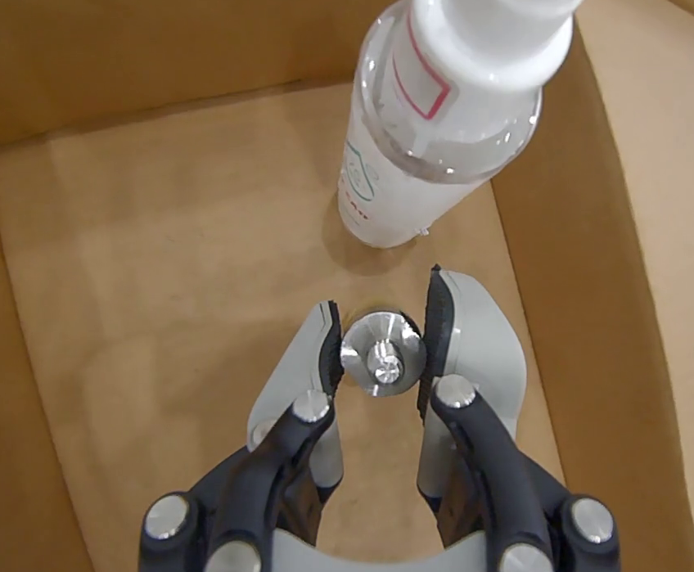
Along the camera's viewing axis, the white cap at (494, 13) is 51 millimeters out.
Of pixel (668, 357) and pixel (362, 11), the more remote from the camera is pixel (362, 11).
Of pixel (96, 42) and pixel (241, 123), the more distant from the viewpoint is pixel (241, 123).
By my estimate, pixel (80, 523) is 157 millimeters from the camera.
The camera is separated from pixel (176, 55) by 145 millimeters.
